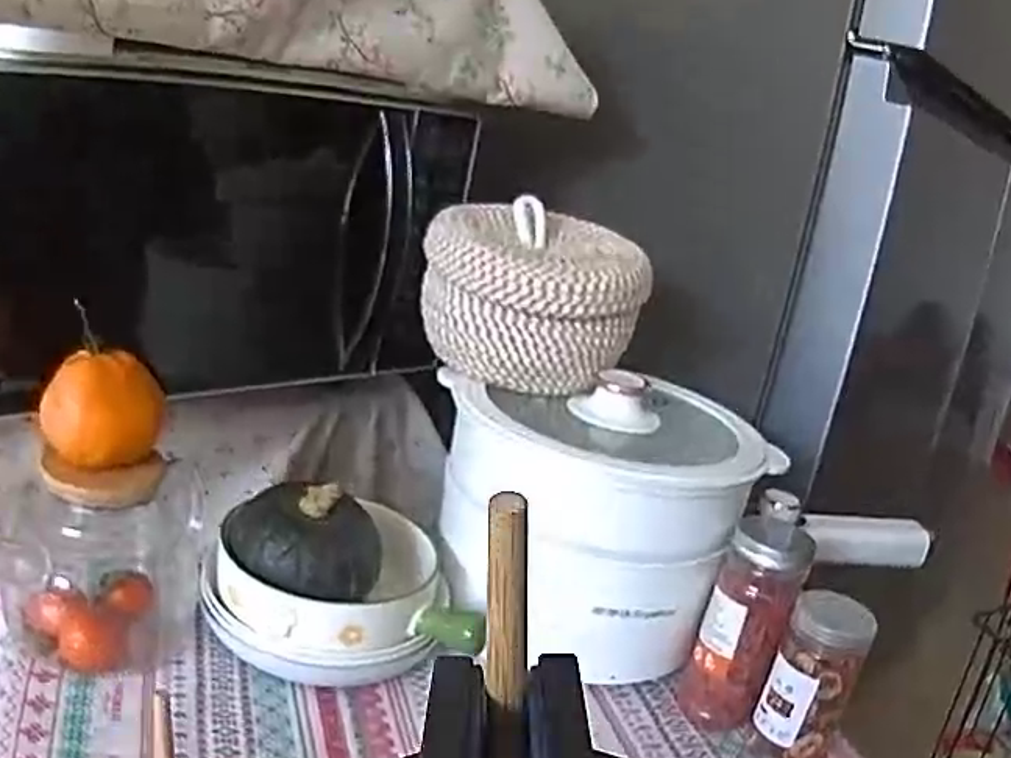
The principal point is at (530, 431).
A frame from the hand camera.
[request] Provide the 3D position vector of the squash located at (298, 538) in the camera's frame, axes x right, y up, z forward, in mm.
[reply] (-134, -63, 603)
